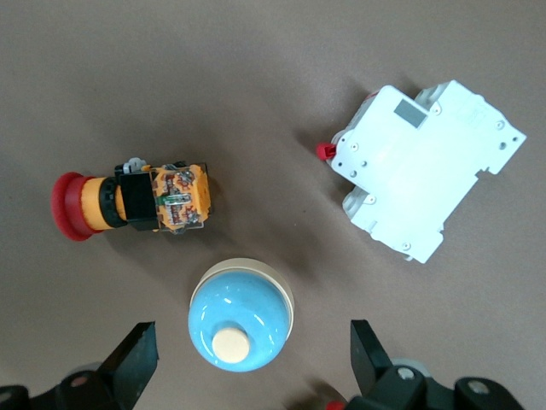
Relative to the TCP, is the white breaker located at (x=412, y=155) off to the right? Yep.
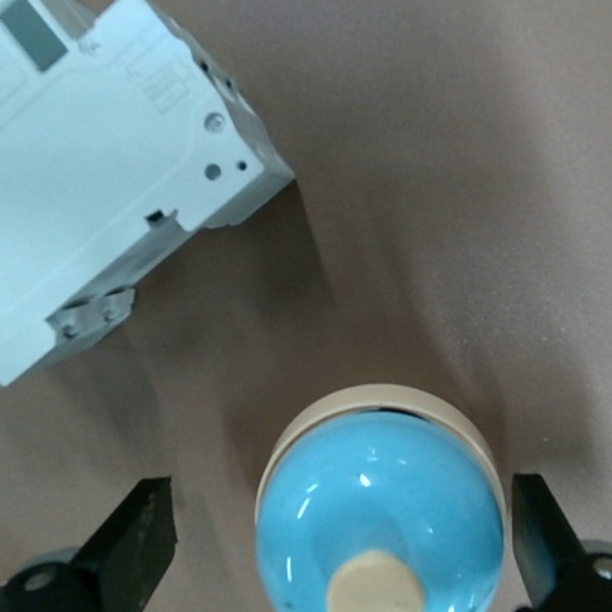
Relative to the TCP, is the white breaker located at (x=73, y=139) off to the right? Nope.
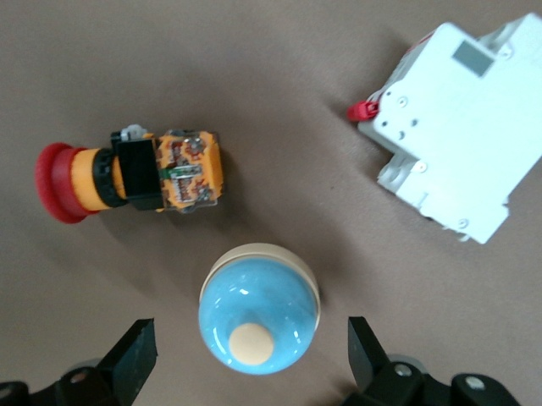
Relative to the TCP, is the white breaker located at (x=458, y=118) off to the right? Yep.
